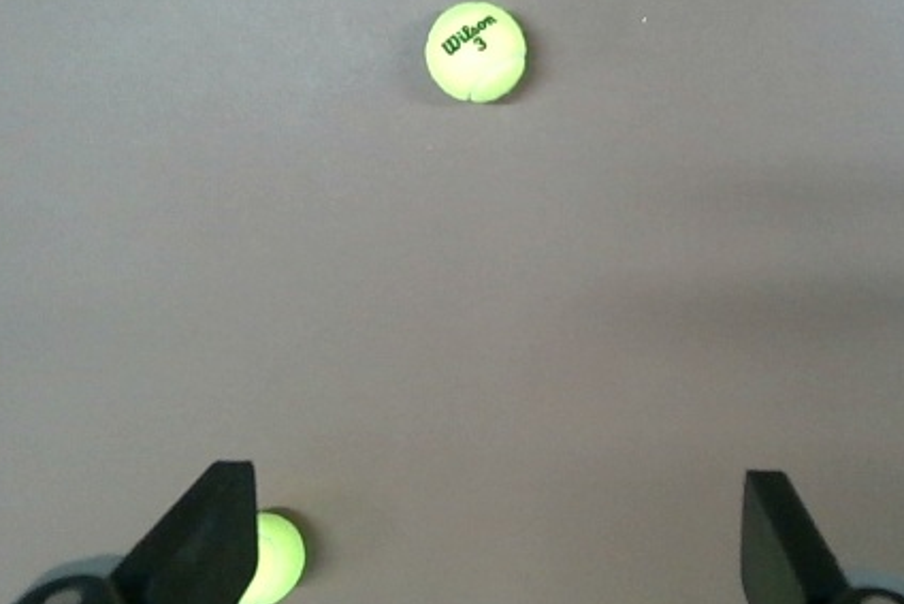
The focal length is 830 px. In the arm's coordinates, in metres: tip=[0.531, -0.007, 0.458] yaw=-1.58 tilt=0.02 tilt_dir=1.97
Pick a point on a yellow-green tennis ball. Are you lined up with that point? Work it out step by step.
Yellow-green tennis ball: pixel (476, 45)
Where the gripper would land: (552, 226)
Offset right in the picture ~ -0.047 m
Offset up in the picture ~ 0.130 m
Picture right, in the arm's axes = (cos(yaw), sin(yaw)) = (cos(-1.58), sin(-1.58)) = (-0.009, -1.000)
Picture up, in the arm's axes = (-sin(yaw), cos(yaw)) = (1.000, -0.009)
Move = offset right * picture right + offset up * picture up = -0.047 * (-0.009, -1.000) + 0.130 * (1.000, -0.009) = (0.130, 0.046) m
Target = tip + move = (0.531, -0.007) + (0.130, 0.046) = (0.661, 0.039) m
Distance to move = sqrt(0.130**2 + 0.046**2) = 0.138 m
Lined up (within 0.02 m)? 0.138 >= 0.02, so no
